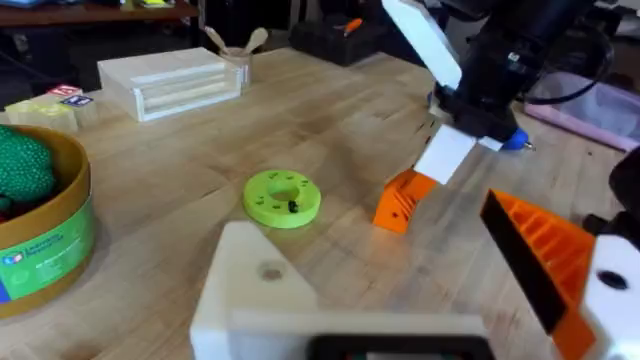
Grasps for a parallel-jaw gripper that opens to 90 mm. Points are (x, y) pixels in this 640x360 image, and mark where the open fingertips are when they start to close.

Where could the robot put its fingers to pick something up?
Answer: [[242, 188], [299, 228]]

